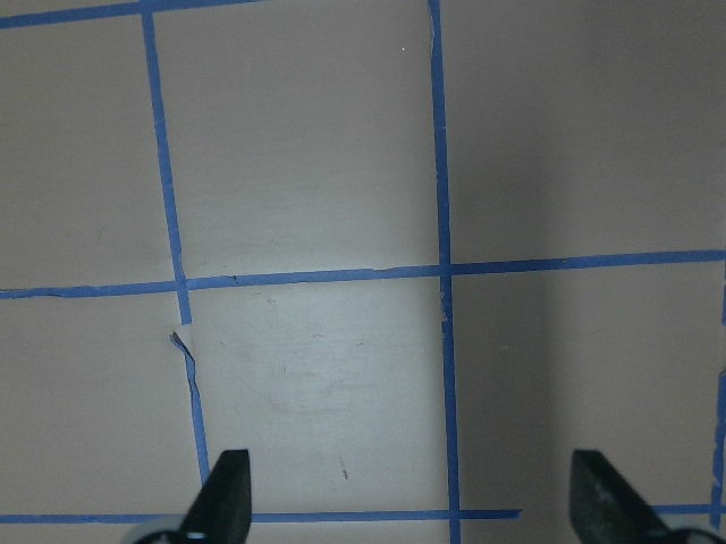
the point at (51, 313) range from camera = 50 cm
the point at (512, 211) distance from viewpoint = 45 cm
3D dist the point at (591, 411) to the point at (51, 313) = 51 cm
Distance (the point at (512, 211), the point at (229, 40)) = 28 cm
